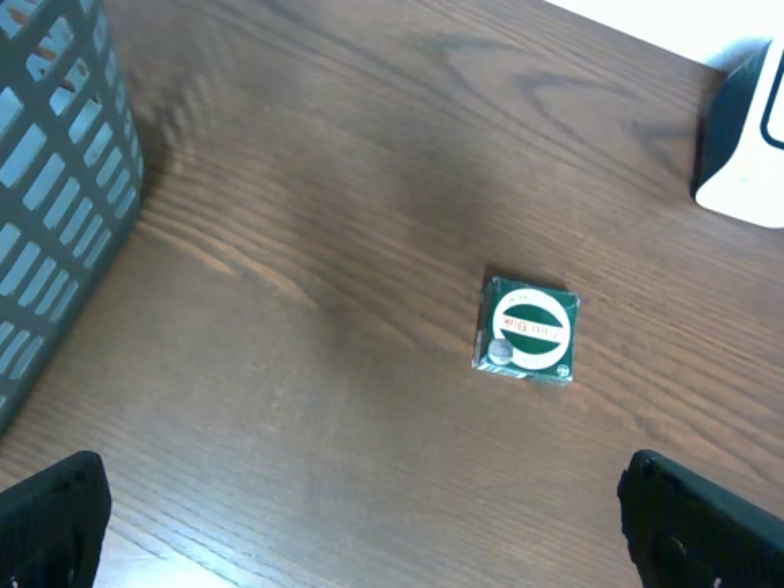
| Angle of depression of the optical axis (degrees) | 71 |
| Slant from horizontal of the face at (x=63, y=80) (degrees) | 84 |
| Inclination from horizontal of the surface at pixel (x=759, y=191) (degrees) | 85 |
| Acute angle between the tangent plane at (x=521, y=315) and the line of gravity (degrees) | 87 |
